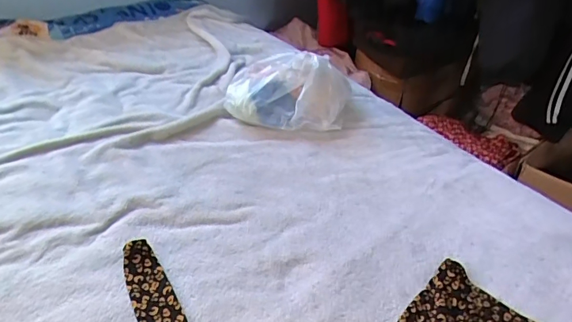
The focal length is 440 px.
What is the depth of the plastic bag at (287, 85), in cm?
92.0
